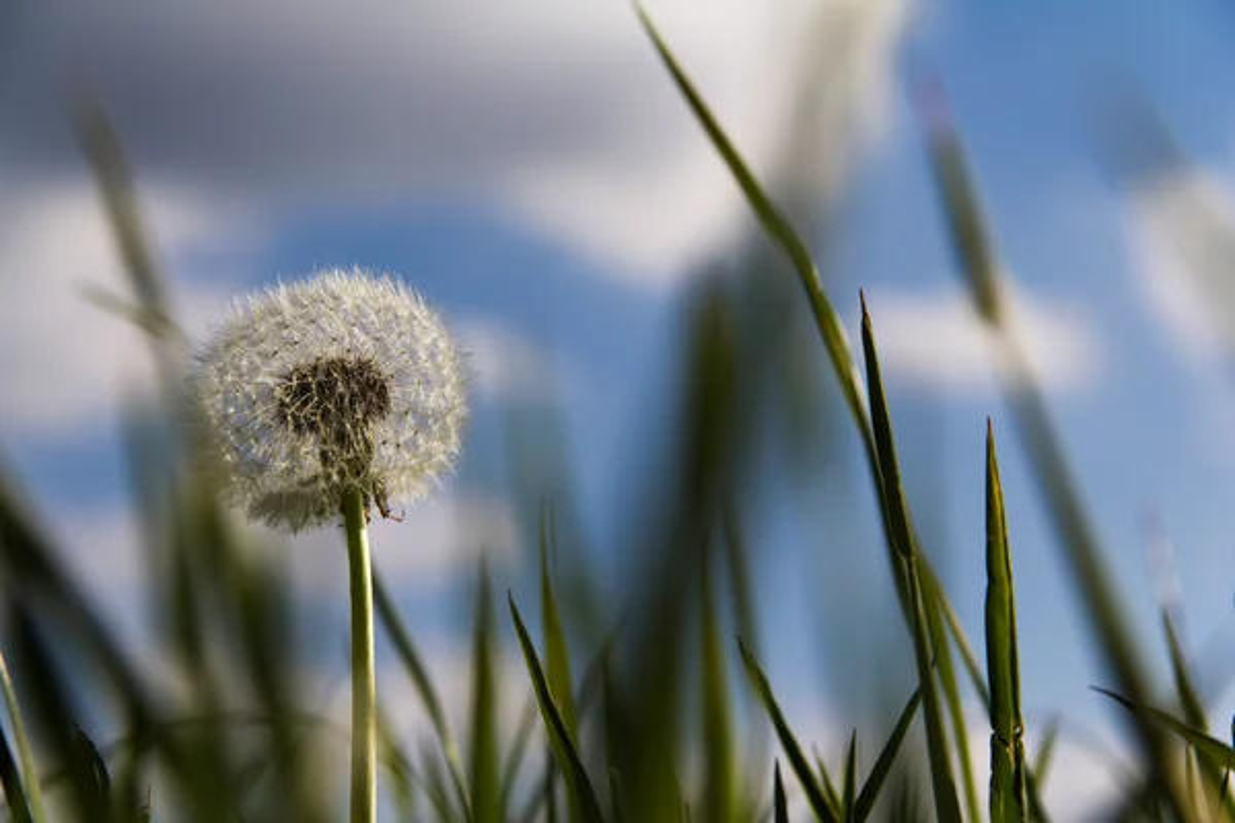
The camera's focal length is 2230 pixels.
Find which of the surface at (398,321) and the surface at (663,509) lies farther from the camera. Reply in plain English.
The surface at (398,321) is further away.
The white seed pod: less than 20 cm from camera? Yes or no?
No
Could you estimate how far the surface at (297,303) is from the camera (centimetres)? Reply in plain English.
The camera is 37.1 cm from the surface at (297,303).
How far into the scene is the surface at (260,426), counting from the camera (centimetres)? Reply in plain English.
Close to 36.5 cm.
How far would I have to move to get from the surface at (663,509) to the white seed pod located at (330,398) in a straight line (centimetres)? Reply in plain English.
About 19.3 cm apart.
